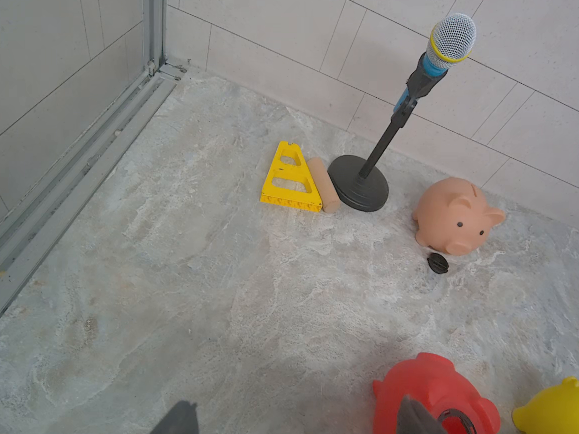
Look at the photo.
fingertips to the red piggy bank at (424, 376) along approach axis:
159mm
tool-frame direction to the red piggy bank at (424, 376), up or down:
down
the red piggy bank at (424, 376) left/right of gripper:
right
